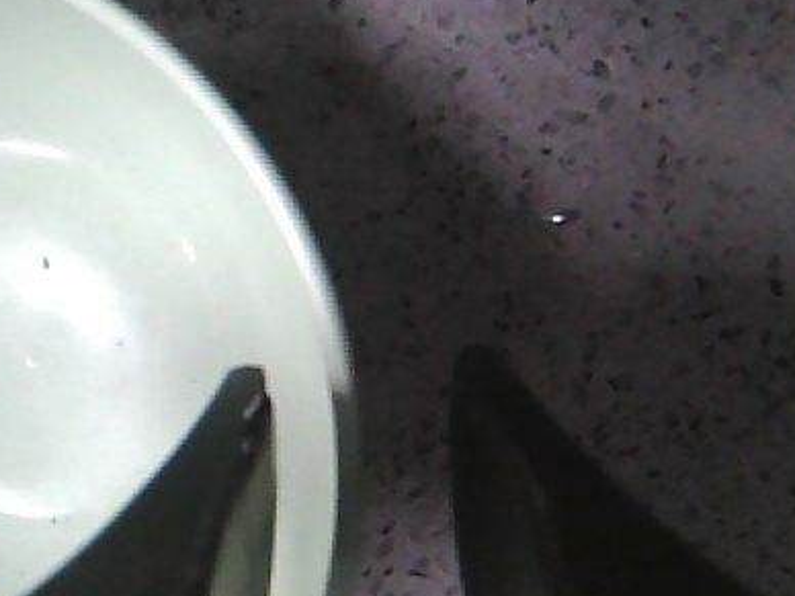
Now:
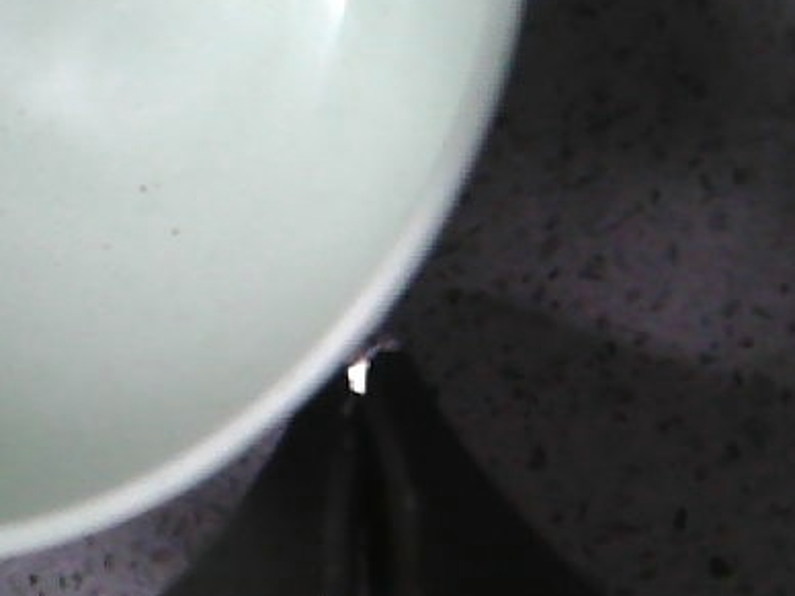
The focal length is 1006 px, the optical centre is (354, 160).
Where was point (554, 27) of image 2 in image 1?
[383, 372]
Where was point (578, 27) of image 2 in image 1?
[403, 374]
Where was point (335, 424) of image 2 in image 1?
on the gripper
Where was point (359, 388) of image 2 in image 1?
on the gripper
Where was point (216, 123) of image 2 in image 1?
[94, 460]
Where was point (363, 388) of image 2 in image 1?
on the gripper
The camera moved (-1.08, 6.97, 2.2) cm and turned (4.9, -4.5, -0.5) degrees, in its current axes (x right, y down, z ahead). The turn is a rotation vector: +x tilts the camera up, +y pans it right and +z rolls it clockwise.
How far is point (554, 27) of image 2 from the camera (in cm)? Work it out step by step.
Same point in image 1: (383, 372)
Lens distortion: small
With the camera's turn undone = (383, 372) rotated by (-4.9, 4.5, 0.5) degrees = (462, 466)
Shift in y = 466 - 27 = 439 px
Pixels from centre = 466 - 160 = 306 px
Depth = (focal length * move down - pixels from centre * move ahead) / shift = (1006 * 6.97 - 306 * 2.2) / 439 = (7011.82 - 673.2) / 439 = 6338.62 / 439 = 14.4 cm
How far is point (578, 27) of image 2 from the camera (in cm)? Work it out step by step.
Same point in image 1: (403, 374)
Lens distortion: small
With the camera's turn undone = (403, 374) rotated by (-4.9, 4.5, 0.5) degrees = (482, 468)
Shift in y = 468 - 27 = 441 px
Pixels from centre = 468 - 160 = 308 px
Depth = (focal length * move down - pixels from centre * move ahead) / shift = (1006 * 6.97 - 308 * 2.2) / 441 = (7011.82 - 677.6) / 441 = 6334.22 / 441 = 14.4 cm
